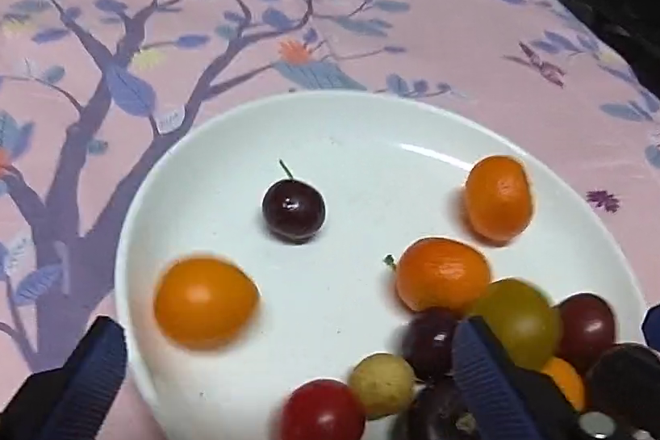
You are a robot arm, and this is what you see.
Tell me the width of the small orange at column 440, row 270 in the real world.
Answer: 29 millimetres wide.
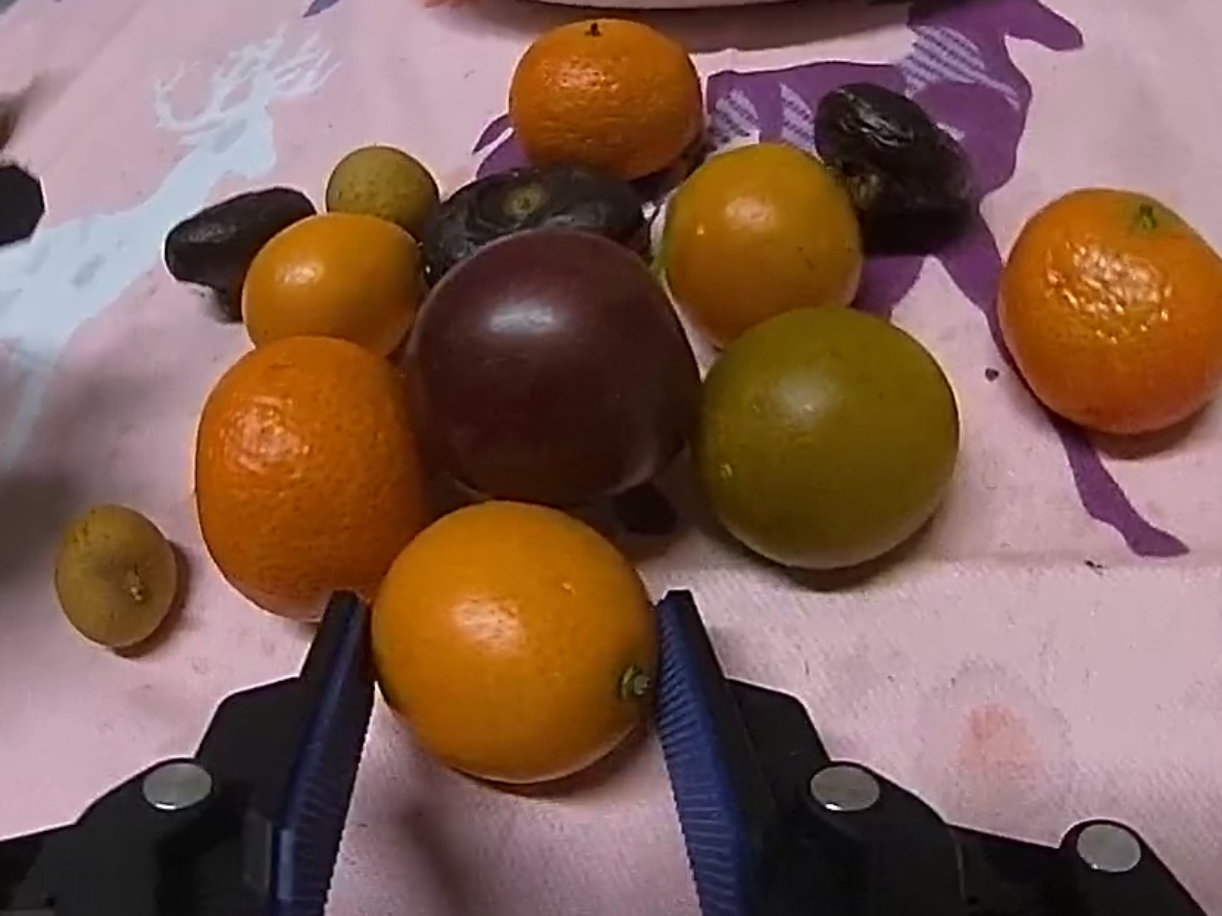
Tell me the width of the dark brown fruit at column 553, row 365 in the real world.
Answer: 38 millimetres wide.
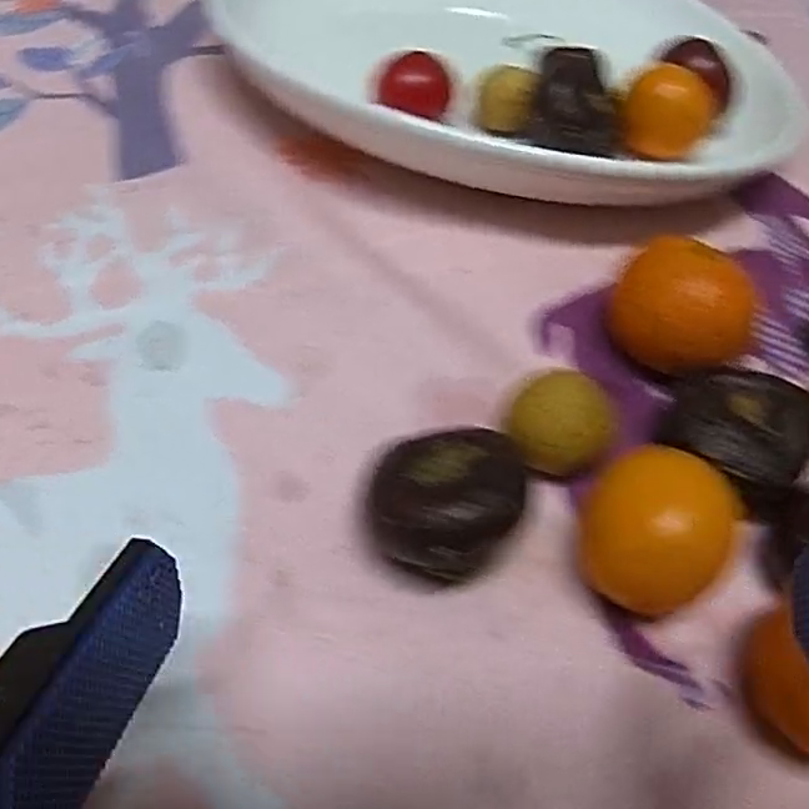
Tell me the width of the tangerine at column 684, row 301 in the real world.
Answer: 41 millimetres wide.
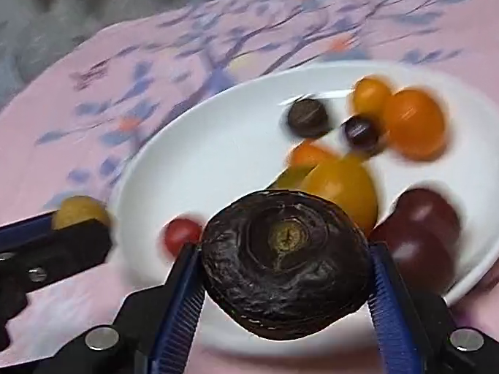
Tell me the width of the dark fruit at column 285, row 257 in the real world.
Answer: 41 millimetres wide.
